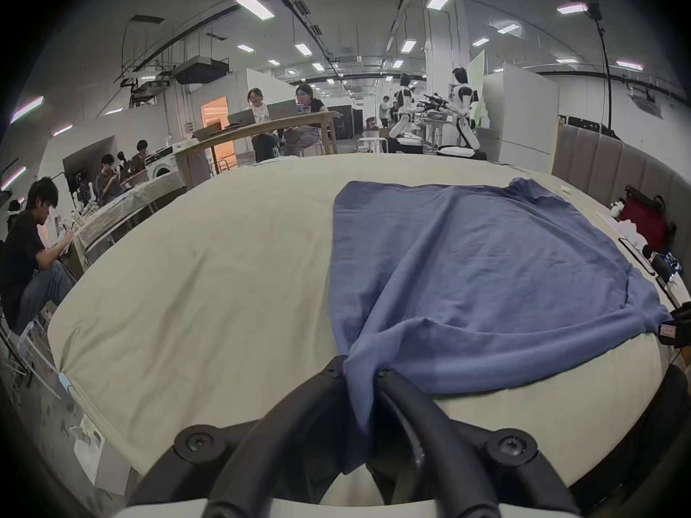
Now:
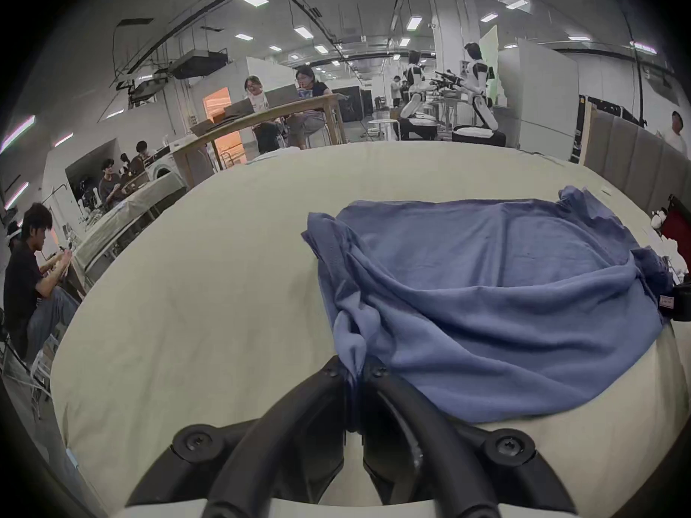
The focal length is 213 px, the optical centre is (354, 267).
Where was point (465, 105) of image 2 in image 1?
[450, 126]
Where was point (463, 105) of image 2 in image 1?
[448, 126]
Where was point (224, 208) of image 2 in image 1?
[243, 190]
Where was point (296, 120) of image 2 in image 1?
[293, 133]
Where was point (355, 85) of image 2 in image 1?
[347, 104]
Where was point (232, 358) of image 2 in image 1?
[274, 253]
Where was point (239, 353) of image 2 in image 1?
[279, 250]
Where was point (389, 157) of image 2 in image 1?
[378, 163]
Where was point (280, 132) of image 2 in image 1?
[277, 144]
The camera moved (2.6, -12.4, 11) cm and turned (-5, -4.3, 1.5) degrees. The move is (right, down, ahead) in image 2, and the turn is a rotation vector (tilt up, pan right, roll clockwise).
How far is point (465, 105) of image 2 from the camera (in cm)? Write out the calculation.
In image 1: (450, 126)
Lens distortion: too large to triangulate
Estimated depth ≈ 236.4 cm
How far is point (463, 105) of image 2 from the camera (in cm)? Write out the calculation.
In image 1: (448, 126)
Lens distortion: too large to triangulate
Estimated depth ≈ 239.2 cm
